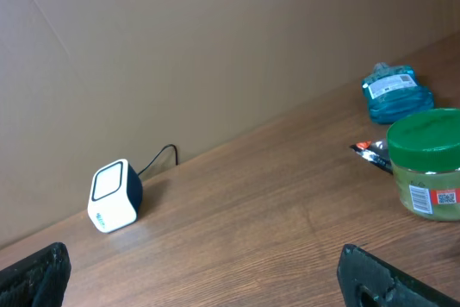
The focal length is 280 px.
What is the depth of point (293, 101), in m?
0.61
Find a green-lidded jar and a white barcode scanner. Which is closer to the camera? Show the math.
Green-lidded jar: pixel (435, 137), depth ≈ 23.2 cm
White barcode scanner: pixel (117, 190), depth ≈ 52.3 cm
Compare the depths: 23.2 < 52.3
Closer to the camera: green-lidded jar
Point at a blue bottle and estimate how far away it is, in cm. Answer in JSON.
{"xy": [397, 96], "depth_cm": 40.3}
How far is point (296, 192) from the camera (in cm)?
38.3
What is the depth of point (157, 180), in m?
0.64
